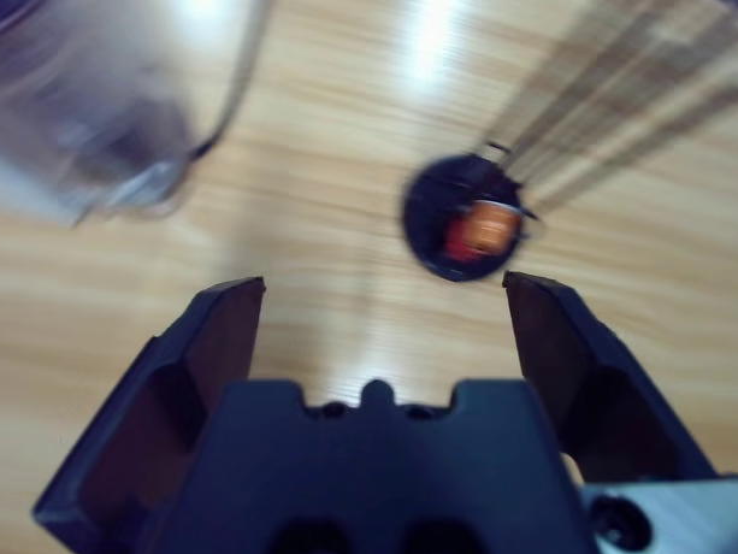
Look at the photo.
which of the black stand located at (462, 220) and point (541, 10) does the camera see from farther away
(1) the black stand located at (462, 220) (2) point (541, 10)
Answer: (2)
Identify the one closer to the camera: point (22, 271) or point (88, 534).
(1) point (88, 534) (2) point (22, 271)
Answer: (1)
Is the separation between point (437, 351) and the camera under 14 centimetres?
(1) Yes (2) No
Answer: (2)
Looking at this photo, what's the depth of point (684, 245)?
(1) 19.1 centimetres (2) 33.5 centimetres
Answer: (2)
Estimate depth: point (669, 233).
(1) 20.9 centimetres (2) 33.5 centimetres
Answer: (2)
